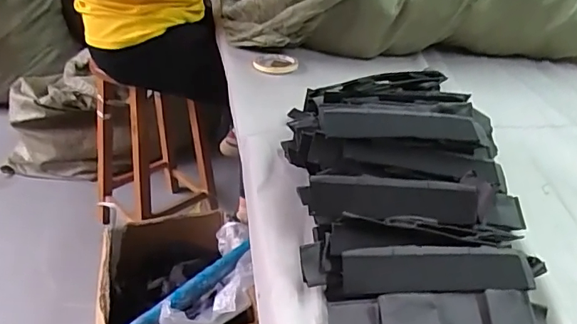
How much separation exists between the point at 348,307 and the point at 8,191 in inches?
70.16

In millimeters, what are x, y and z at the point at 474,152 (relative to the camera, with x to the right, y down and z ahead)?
(223, -12, 578)

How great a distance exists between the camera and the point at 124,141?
1.84m

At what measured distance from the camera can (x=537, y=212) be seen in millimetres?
628

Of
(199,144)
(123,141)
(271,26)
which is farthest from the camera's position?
(123,141)

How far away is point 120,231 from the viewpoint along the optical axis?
1297 millimetres

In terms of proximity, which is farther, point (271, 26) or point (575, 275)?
point (271, 26)

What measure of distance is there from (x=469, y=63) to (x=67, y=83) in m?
1.32

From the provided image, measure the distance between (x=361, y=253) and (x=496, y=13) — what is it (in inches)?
30.99

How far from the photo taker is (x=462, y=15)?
41.09 inches

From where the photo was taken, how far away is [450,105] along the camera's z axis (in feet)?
2.01

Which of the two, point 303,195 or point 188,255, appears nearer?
point 303,195

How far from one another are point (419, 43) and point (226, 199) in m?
1.18

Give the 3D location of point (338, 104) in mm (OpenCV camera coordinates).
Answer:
(61, -70, 597)

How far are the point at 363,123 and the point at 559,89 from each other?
694 mm

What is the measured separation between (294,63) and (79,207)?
1.14 metres

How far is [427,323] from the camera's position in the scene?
45.5cm

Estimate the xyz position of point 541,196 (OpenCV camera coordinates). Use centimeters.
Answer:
(35.9, 5.0, 67.5)

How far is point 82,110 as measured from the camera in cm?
176.8

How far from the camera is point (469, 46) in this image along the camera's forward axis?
111.6 centimetres

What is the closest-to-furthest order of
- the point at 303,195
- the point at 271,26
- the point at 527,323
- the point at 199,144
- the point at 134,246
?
1. the point at 527,323
2. the point at 303,195
3. the point at 271,26
4. the point at 134,246
5. the point at 199,144

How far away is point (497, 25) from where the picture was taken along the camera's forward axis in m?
1.06

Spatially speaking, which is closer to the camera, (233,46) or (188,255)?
(233,46)
